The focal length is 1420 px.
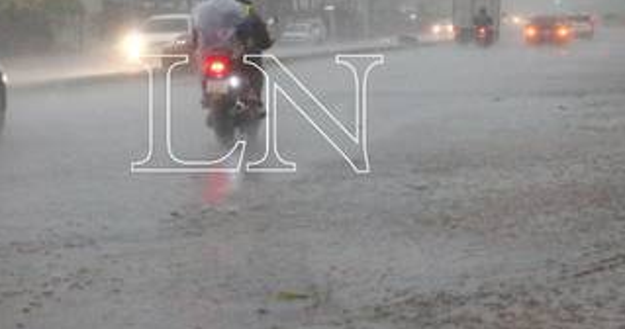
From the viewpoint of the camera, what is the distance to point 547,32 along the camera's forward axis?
2638 inches

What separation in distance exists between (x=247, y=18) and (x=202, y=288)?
23.2 ft

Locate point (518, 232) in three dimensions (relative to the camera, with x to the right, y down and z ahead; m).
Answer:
(1.23, 0.40, 8.57)

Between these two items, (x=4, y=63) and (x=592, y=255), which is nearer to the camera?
(x=592, y=255)

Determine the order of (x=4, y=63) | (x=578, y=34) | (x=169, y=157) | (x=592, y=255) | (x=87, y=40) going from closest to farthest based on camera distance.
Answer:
(x=592, y=255), (x=169, y=157), (x=4, y=63), (x=87, y=40), (x=578, y=34)

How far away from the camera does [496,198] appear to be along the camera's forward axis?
10026mm

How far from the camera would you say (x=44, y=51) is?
52.3m

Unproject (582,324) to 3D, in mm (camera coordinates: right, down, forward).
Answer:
(1157, 683, 6156)

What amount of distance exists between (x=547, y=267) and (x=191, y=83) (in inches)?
783

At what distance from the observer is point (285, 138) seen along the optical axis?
1469 centimetres

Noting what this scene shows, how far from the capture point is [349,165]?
39.6ft

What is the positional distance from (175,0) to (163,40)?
40.7 metres

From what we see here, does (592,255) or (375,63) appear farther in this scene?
(375,63)

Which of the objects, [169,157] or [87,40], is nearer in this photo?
[169,157]

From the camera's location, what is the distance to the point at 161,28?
3863cm

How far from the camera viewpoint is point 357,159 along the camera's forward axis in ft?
41.2

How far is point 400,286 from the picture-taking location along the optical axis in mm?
6966

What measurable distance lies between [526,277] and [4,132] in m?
9.66

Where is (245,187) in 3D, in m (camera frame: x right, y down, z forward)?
(-0.50, 0.17, 10.59)

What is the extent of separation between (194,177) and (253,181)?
0.54 m

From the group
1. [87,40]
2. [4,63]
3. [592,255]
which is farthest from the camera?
[87,40]

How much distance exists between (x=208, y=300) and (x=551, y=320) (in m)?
1.58

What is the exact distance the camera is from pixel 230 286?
6945 mm
